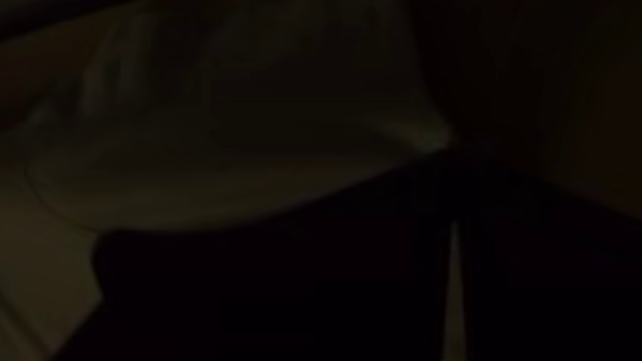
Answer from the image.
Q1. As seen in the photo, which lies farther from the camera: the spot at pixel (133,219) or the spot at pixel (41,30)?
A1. the spot at pixel (41,30)

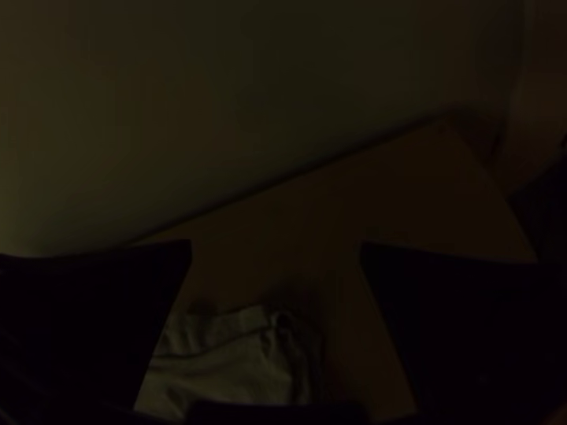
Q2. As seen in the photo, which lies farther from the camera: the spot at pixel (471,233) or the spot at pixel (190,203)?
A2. the spot at pixel (190,203)

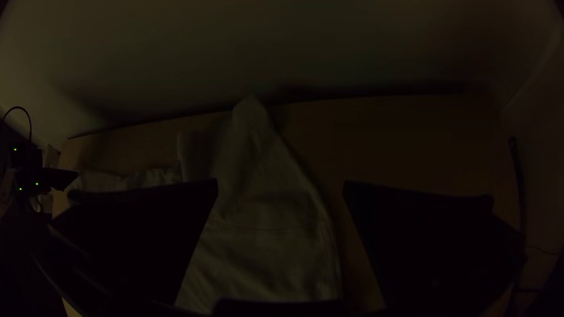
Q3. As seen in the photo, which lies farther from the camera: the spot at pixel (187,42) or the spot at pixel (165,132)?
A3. the spot at pixel (165,132)

